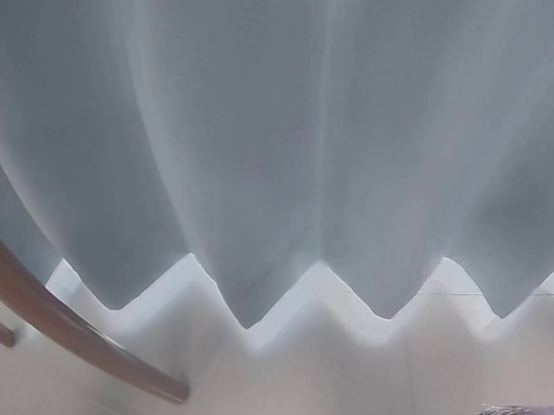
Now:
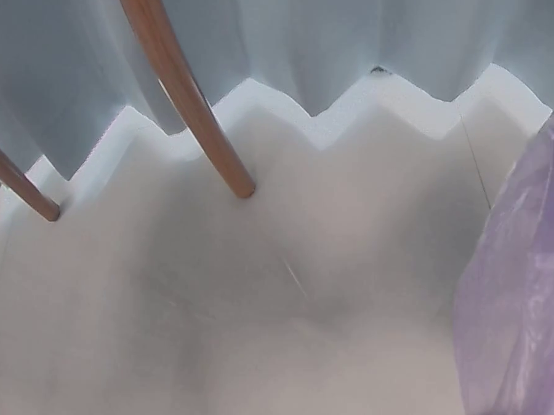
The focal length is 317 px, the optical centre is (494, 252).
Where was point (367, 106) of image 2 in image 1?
[305, 305]
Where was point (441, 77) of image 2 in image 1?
[381, 292]
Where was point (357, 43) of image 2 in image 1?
[293, 254]
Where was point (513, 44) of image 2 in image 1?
[466, 248]
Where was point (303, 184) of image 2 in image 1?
[232, 400]
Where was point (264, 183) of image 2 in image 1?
[197, 385]
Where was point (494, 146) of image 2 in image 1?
[434, 361]
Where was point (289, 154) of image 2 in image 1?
[221, 359]
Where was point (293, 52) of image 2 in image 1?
[219, 275]
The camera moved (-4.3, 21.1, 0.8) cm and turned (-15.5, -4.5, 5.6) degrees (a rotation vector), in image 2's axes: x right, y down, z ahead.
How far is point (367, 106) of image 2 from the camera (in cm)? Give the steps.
Match in image 1: (305, 305)
Lens distortion: too large to triangulate
Estimated depth ≈ 44.3 cm
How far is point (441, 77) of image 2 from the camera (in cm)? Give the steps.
Match in image 1: (381, 292)
Lens distortion: too large to triangulate
Estimated depth ≈ 40.8 cm
